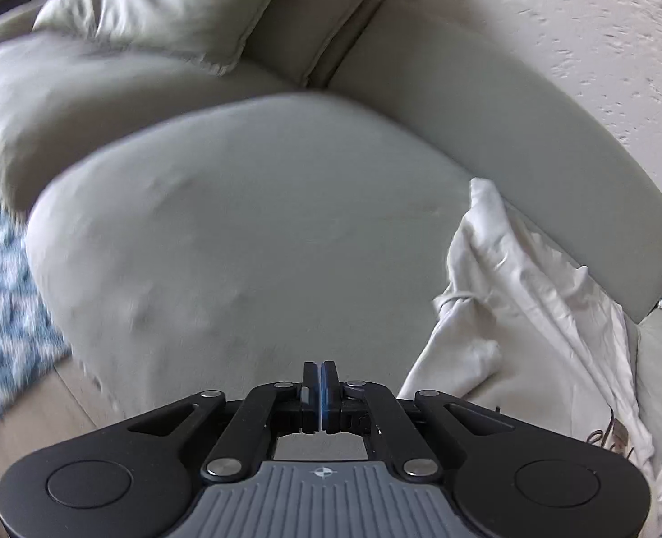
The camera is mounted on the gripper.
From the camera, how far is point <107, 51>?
approximately 0.482 meters
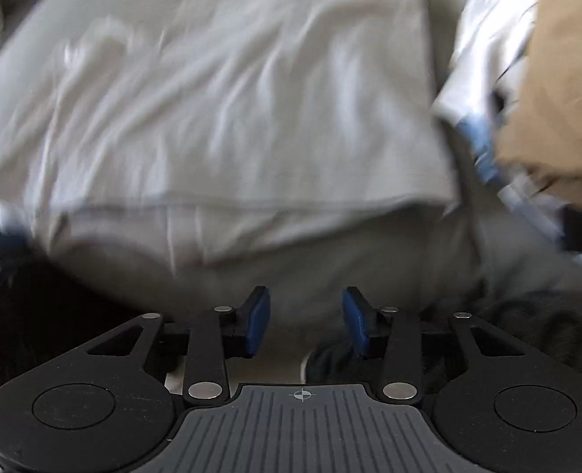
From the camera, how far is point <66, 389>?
approximately 0.053 meters
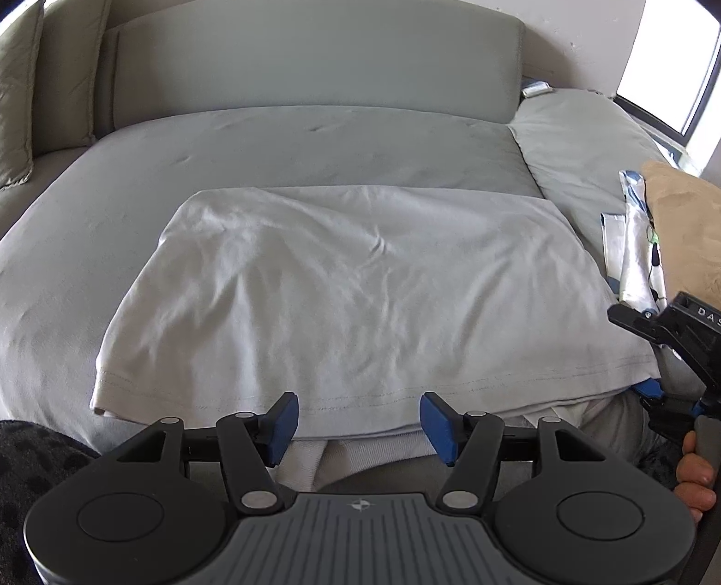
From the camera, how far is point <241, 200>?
approximately 0.324 meters
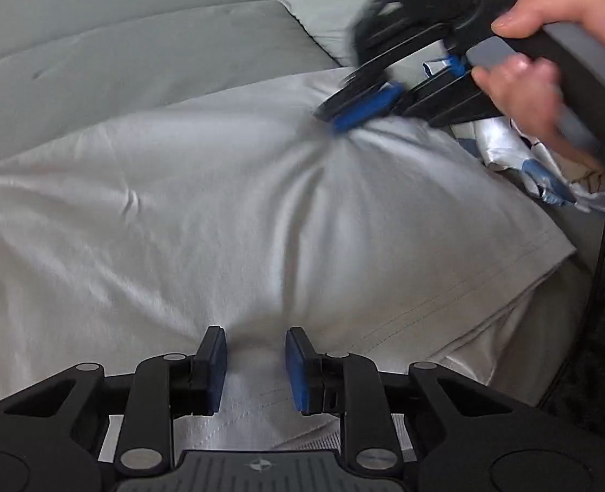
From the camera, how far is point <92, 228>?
approximately 0.207 meters
